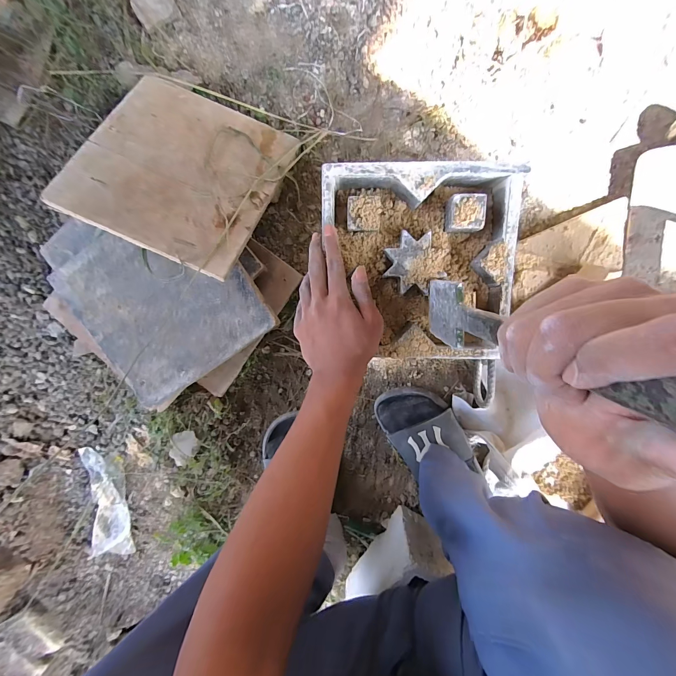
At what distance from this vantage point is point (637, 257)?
1.490 feet

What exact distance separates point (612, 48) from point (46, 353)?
99.0 centimetres

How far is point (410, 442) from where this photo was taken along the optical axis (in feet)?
1.610

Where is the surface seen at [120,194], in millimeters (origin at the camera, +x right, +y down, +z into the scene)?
(-282, -186, 403)

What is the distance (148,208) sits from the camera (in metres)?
0.406

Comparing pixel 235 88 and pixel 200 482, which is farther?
pixel 200 482

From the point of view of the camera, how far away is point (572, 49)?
0.431 m

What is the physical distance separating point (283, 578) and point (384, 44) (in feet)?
2.172

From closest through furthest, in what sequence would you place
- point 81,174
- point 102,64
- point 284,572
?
point 284,572 < point 81,174 < point 102,64

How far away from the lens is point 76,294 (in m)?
0.457

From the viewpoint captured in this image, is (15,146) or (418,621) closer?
(418,621)

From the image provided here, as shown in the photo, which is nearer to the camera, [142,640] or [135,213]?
[142,640]

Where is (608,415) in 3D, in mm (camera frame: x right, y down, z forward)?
(120, 34, 138)

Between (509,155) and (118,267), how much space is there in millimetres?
604

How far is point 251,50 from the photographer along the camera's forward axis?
0.468 meters

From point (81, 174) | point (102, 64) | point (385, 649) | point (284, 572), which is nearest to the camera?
point (284, 572)

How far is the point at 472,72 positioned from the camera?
0.452 meters

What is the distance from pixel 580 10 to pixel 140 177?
63.7 centimetres

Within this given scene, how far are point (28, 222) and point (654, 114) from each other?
3.205 ft

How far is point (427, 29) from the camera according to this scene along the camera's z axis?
0.448 m

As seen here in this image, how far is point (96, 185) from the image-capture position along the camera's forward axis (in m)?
0.400

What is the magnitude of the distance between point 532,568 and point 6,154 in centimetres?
84.0

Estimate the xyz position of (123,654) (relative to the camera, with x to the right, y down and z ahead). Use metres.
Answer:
(-0.173, 0.255, 0.250)
